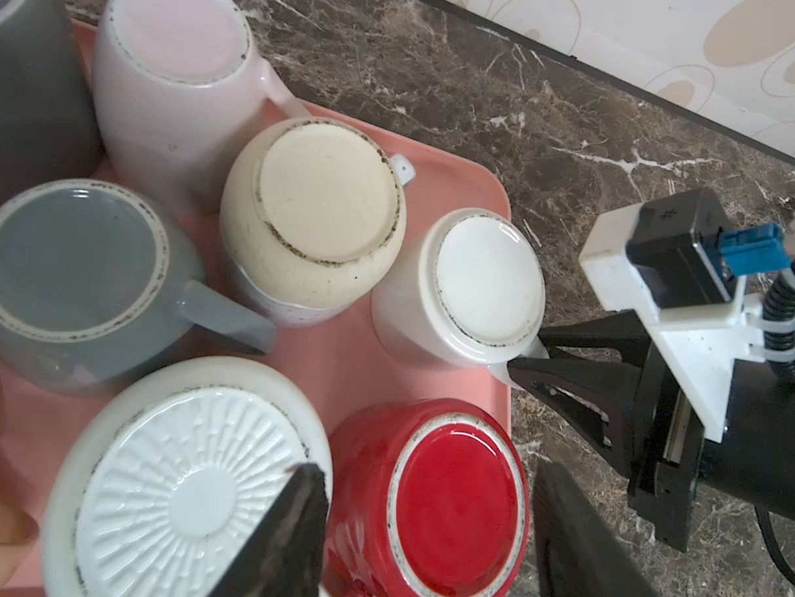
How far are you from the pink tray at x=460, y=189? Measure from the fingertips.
roughly 0.272 m
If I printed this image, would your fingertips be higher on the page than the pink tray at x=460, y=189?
no
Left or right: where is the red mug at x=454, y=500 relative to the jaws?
right
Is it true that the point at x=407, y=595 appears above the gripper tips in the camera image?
no
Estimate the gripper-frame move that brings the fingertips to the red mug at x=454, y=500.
0.012 m right; 0.094 m down; 0.063 m forward
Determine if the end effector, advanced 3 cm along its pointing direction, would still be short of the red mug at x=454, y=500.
yes
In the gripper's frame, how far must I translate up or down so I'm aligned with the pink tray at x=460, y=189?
0.037 m down
